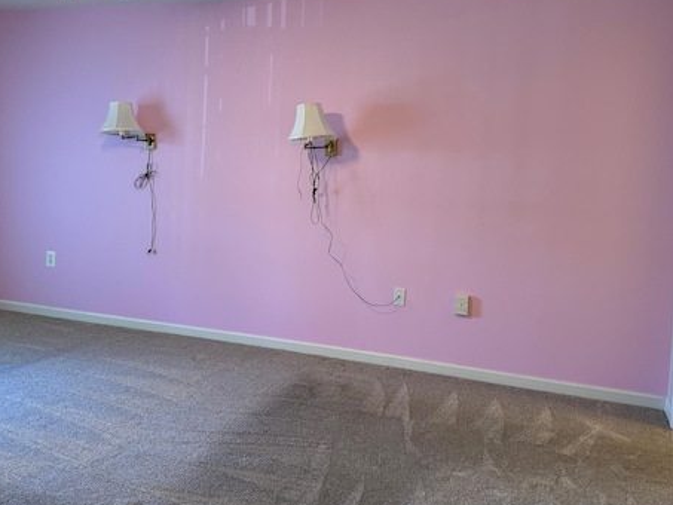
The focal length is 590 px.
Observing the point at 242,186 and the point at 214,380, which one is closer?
the point at 214,380

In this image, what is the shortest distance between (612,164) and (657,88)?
44 cm

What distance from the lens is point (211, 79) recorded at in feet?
13.0

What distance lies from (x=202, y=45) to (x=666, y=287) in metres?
3.21

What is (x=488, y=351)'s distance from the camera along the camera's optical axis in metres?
3.56

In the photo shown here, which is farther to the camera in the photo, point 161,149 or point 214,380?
point 161,149

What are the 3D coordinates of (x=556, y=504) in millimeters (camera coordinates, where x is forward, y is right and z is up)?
(2250, 805, -920)

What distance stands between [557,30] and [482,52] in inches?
16.4

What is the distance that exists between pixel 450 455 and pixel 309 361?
1351 mm

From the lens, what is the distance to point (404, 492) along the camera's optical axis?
2.28 meters

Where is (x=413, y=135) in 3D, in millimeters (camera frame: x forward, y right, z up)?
(3554, 467, 711)

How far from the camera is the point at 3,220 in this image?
4.65 meters

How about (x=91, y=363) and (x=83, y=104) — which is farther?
(x=83, y=104)

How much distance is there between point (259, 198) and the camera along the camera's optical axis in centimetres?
393

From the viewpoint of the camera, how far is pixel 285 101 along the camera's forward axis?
12.5 ft

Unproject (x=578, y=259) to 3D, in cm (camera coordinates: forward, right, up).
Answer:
(334, 135, -3)

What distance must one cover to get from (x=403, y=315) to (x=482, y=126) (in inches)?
48.7

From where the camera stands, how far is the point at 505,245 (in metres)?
3.46

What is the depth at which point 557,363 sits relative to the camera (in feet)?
11.3

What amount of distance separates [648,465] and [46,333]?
3.67 meters

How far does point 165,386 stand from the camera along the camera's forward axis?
3208 mm
